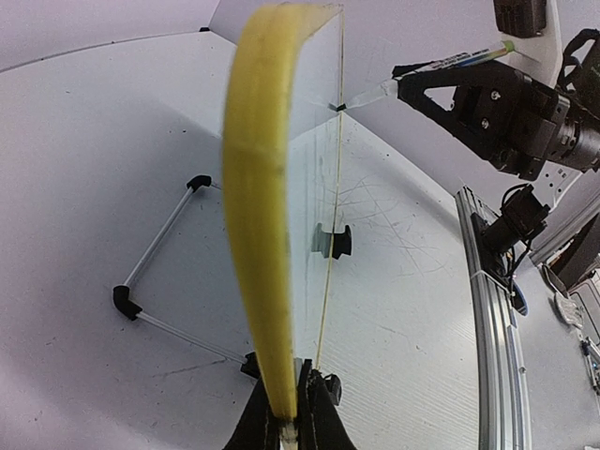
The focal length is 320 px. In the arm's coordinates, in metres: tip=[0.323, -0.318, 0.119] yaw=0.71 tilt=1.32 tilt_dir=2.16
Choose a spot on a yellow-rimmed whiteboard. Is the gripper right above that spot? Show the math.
Yellow-rimmed whiteboard: pixel (282, 127)
Spot straight below the gripper: (206, 431)
Offset right in the picture ≈ -0.039 m (as if seen from straight overhead; perspective puts the point's pixel right of the landing spot)
Offset up in the picture ≈ -0.004 m
Picture right, in the arm's axes = (cos(yaw), sin(yaw)) = (cos(0.71), sin(0.71)) = (0.758, 0.652)
Picture up, in the arm's axes = (-sin(yaw), cos(yaw)) = (-0.652, 0.758)
Move = offset right * picture right + offset up * picture up = -0.039 * (0.758, 0.652) + (-0.004) * (-0.652, 0.758) = (-0.027, -0.028) m
Target = tip + move = (0.323, -0.318) + (-0.027, -0.028) = (0.296, -0.346) m
Distance to move = sqrt((-0.027)^2 + (-0.028)^2) = 0.039 m
Lined up (within 0.02 m)? 0.039 >= 0.02, so no
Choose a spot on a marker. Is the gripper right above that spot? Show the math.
Marker: pixel (388, 88)
Spot straight below the gripper: (206, 431)
Offset right in the picture ≈ 0.035 m
Offset up in the picture ≈ 0.159 m
Picture right, in the arm's axes = (cos(yaw), sin(yaw)) = (cos(0.71), sin(0.71)) = (0.758, 0.652)
Picture up, in the arm's axes = (-sin(yaw), cos(yaw)) = (-0.652, 0.758)
Move = offset right * picture right + offset up * picture up = 0.035 * (0.758, 0.652) + 0.159 * (-0.652, 0.758) = (-0.077, 0.143) m
Target = tip + move = (0.323, -0.318) + (-0.077, 0.143) = (0.246, -0.175) m
Distance to move = sqrt((-0.077)^2 + 0.143^2) = 0.162 m
Lined up (within 0.02 m)? 0.162 >= 0.02, so no
